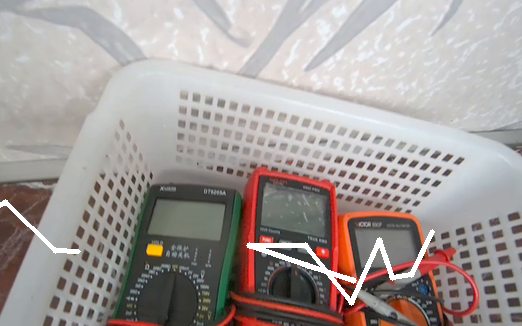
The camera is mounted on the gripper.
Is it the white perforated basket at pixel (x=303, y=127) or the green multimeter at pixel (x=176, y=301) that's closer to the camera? The green multimeter.
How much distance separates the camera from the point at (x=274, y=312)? Approx. 0.206m.
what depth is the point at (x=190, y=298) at Approx. 0.208m.
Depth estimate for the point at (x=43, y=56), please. Approx. 0.222m.
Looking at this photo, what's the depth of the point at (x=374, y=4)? Approx. 0.273m.
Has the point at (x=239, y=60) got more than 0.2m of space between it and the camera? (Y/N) Y.
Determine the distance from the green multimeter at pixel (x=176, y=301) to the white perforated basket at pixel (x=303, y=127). Approx. 0.168m.
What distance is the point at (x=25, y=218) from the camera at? Approx. 0.254m.
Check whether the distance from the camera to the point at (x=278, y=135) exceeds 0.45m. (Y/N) N.
